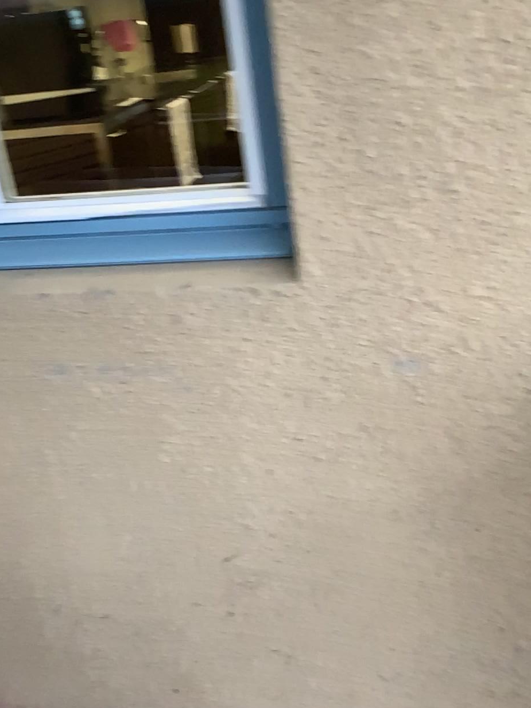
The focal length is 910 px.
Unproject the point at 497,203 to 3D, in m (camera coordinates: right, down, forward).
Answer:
(0.32, -0.21, 1.27)

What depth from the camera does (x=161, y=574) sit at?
1.71m

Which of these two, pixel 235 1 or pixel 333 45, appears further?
pixel 235 1

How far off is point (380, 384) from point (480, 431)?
0.56 ft

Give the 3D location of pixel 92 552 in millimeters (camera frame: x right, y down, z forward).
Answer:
(-327, 376, 1724)

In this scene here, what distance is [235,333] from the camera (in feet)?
4.78

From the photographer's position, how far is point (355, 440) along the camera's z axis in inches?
58.5

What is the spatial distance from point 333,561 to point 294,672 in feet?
0.94

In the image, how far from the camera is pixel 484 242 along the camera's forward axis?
51.2 inches

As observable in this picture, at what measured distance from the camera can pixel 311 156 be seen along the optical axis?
1310 mm

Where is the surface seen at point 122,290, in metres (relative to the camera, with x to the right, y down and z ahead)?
(-0.23, -0.10, 1.48)

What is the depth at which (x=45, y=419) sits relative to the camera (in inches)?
63.9

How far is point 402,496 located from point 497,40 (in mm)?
719

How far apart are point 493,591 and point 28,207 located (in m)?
1.06

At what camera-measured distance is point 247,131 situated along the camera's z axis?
4.95 feet

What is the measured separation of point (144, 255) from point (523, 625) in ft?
2.95

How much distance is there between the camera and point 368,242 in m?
1.34

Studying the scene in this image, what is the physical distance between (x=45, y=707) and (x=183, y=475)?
713 mm

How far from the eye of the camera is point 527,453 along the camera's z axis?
1.42 meters
